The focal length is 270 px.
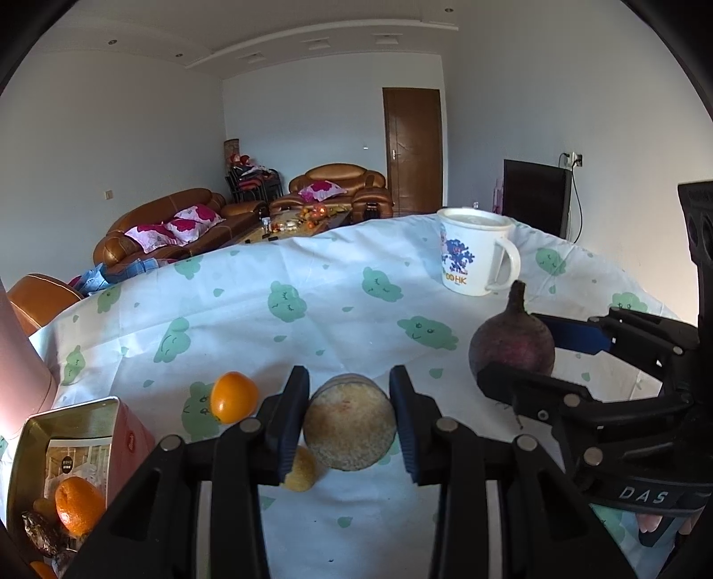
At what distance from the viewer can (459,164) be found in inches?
125.66

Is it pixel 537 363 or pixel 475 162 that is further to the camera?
pixel 475 162

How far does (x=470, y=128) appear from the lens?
2.572 metres

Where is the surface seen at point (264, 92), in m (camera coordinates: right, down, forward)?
(-1.360, -3.388, 3.220)

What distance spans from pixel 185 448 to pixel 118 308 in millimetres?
325

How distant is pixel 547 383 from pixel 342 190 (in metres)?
3.528

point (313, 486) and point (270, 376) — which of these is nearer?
point (313, 486)

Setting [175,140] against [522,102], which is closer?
[522,102]

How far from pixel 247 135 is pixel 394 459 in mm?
4790

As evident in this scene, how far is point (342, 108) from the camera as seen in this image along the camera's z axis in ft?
10.918

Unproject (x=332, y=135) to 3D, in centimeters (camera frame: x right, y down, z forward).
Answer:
(-25.0, -257.2, 355.5)

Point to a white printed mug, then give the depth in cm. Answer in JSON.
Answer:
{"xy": [474, 256], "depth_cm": 29.2}

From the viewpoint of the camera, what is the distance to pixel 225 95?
10.546ft

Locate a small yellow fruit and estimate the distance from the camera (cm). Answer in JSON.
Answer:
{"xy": [301, 468], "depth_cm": 13.3}

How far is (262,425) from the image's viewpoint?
0.077 m

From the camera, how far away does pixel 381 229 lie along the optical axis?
1.291 feet

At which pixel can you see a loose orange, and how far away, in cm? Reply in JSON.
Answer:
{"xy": [234, 397], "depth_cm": 17.2}

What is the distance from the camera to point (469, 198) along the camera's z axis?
310.6cm

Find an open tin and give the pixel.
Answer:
(67, 428)

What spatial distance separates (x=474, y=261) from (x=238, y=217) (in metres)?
3.154

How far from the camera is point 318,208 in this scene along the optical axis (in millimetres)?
2044
